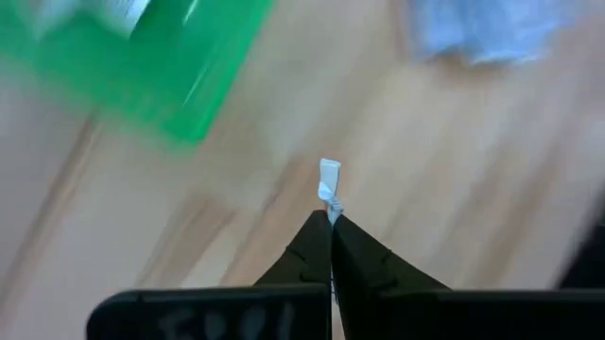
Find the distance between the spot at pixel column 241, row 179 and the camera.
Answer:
18.4 cm.
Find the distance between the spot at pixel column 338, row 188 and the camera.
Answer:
20.2 cm.
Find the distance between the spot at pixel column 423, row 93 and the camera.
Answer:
20.3 cm.
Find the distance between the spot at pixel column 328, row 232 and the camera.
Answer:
8.8 cm.
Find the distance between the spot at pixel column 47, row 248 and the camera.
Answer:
16.4 cm.
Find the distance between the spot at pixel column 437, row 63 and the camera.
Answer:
20.1 cm.
